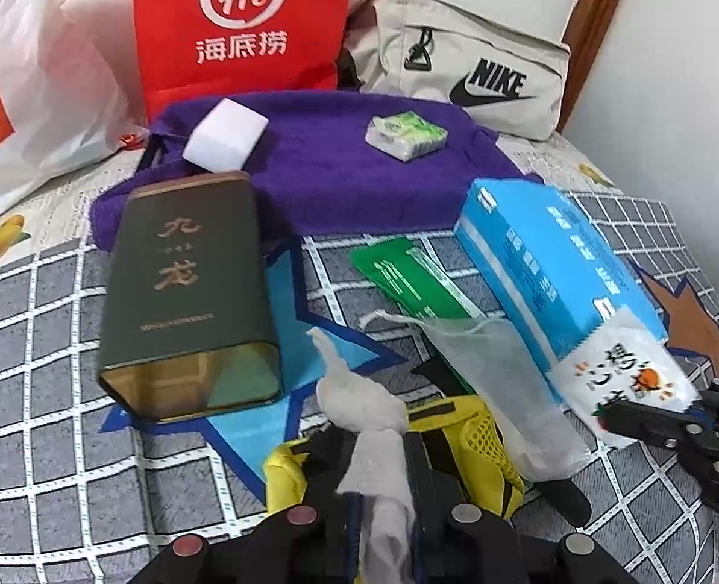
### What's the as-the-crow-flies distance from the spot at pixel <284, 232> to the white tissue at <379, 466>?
It's about 18.7 cm.

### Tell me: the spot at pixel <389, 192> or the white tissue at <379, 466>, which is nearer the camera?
The white tissue at <379, 466>, I think.

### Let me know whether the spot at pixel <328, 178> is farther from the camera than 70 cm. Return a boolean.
False

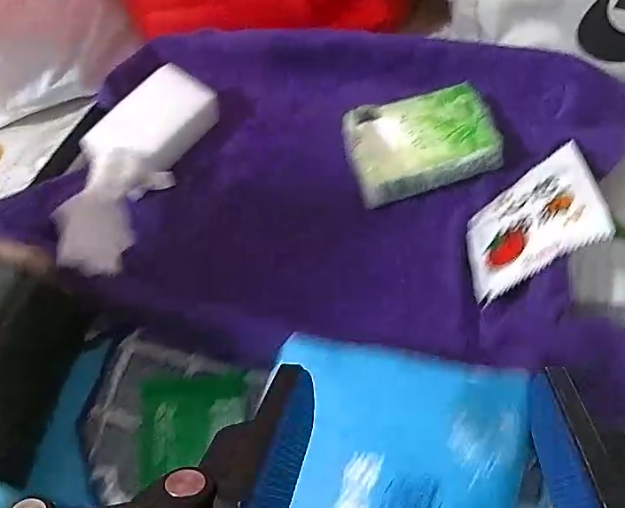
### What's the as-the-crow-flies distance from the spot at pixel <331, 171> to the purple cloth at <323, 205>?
It's about 2.5 cm.

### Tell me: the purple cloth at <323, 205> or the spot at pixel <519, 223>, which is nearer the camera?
The spot at pixel <519, 223>, I think.

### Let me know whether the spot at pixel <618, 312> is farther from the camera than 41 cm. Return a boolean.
False

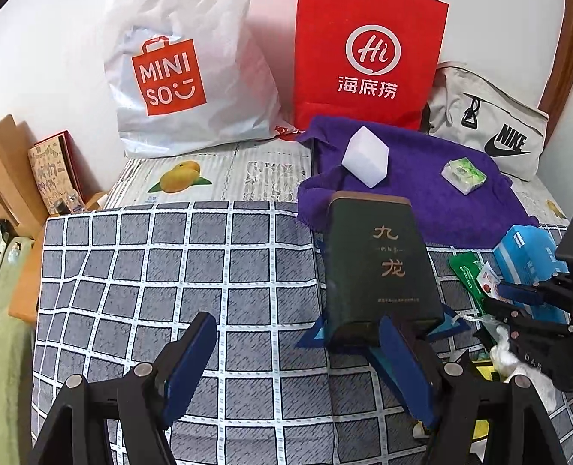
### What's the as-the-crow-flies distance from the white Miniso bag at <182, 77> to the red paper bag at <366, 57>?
It's about 25.7 cm.

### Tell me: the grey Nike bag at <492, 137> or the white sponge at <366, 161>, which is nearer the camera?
The white sponge, I think.

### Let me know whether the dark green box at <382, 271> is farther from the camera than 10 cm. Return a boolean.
True

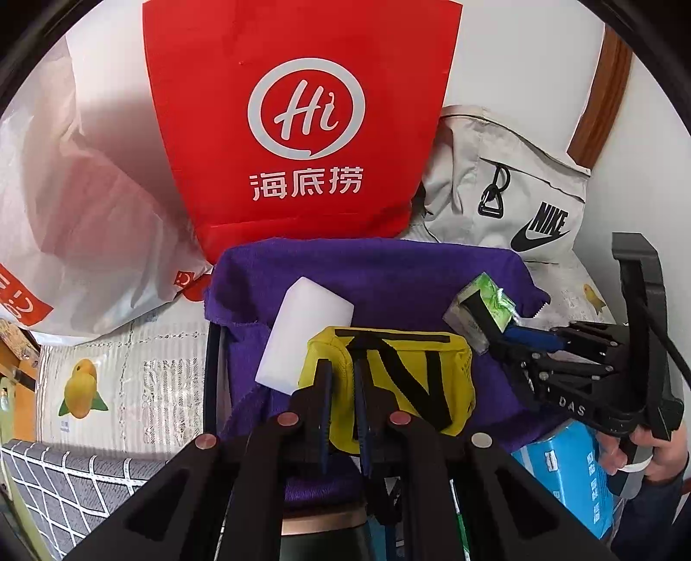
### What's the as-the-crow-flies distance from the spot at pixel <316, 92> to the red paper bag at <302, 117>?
It's about 2.2 cm.

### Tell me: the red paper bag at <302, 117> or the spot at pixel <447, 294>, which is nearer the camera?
The red paper bag at <302, 117>, I think.

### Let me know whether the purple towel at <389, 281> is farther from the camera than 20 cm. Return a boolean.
True

